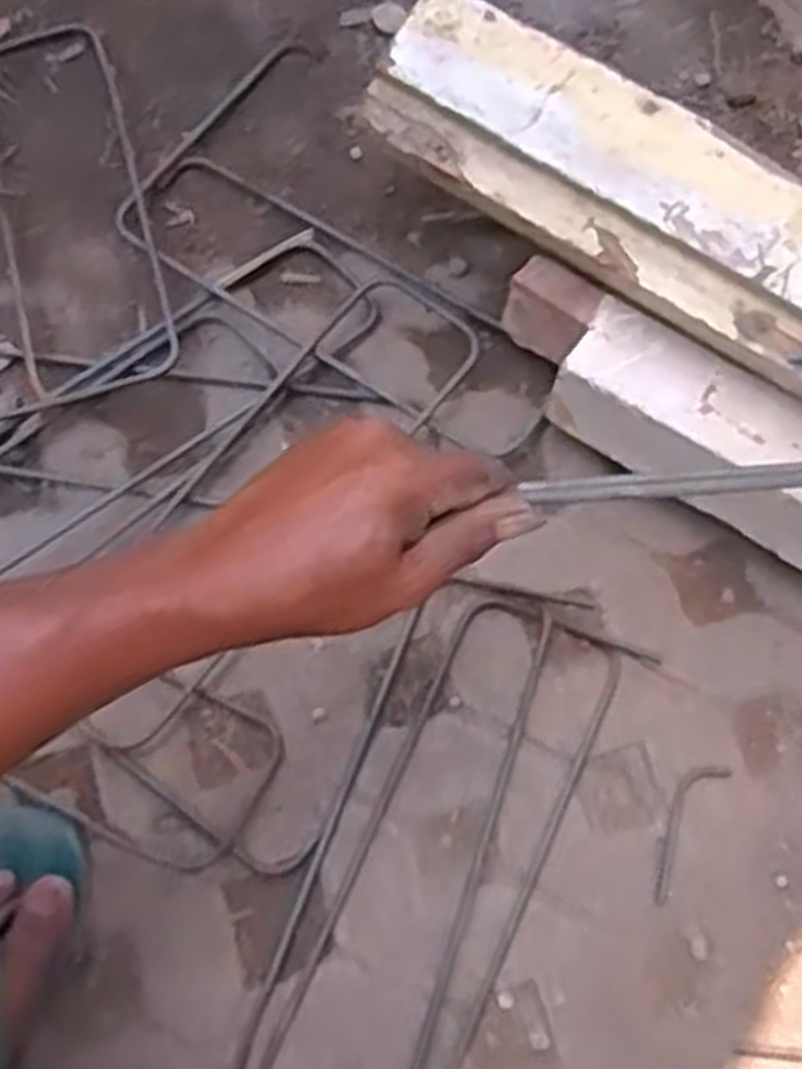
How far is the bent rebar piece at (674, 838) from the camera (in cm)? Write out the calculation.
Endpoints: (724, 765), (654, 904)
Real size ≈ 9.6 cm
Apparent size = √((724 - 654)² + (904 - 765)²) = 156 px
Focal length ≈ 1110 px
Depth = focal length × real size / apparent size = 1110 × 9.6 / 156 = 68.3 cm
